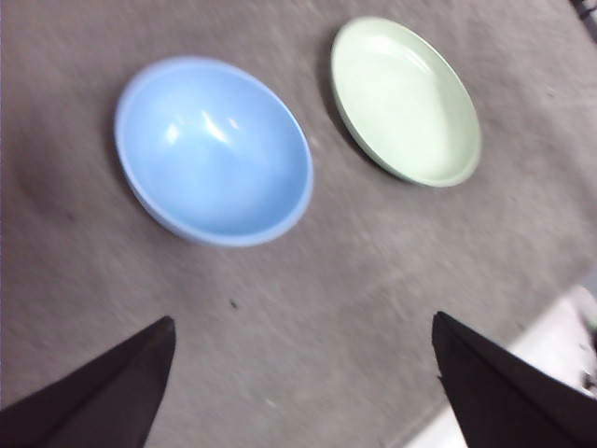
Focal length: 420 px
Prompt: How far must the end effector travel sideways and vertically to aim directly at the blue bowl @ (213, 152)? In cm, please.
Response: 7.5 centimeters left / 0.7 centimeters up

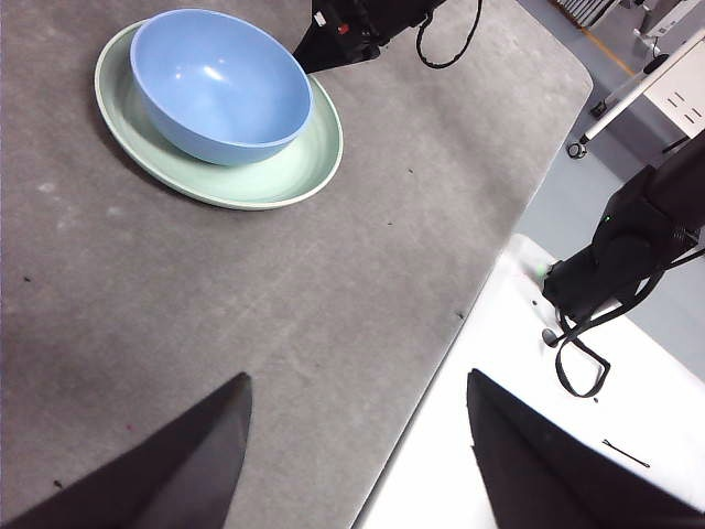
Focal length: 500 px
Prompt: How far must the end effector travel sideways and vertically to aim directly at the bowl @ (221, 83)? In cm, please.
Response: 12.5 centimeters left / 6.6 centimeters up

